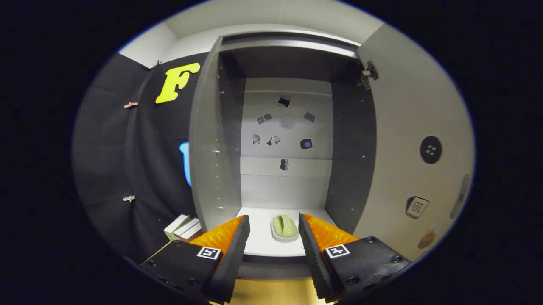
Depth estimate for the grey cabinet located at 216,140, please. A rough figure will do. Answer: 277 mm
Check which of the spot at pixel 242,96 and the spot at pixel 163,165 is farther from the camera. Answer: The spot at pixel 163,165
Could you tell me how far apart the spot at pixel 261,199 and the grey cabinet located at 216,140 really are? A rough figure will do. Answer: 348 mm
